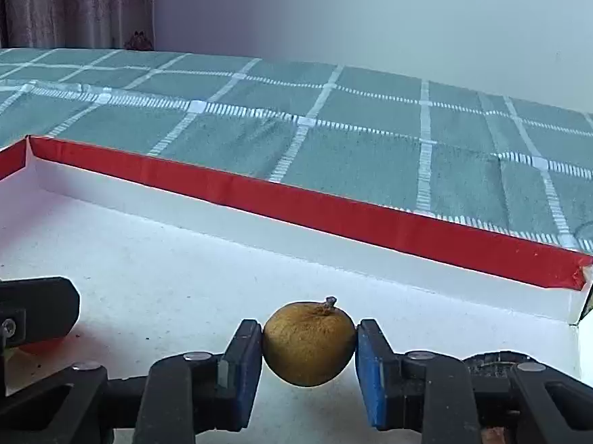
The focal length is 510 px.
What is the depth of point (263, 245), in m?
0.236
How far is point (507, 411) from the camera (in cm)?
8.3
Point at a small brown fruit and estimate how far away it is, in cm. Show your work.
Position in the image: (308, 342)
Endpoints: (303, 301), (316, 387)
Apparent size = sqrt((316 - 303)^2 + (387 - 301)^2) = 87 px
Physical size ≈ 2.4 cm
Depth = focal length * physical size / apparent size = 510 * 2.4 / 87 = 14.1 cm
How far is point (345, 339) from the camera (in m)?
0.136
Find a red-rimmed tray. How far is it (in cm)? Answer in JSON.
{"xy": [381, 224], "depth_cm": 21.7}
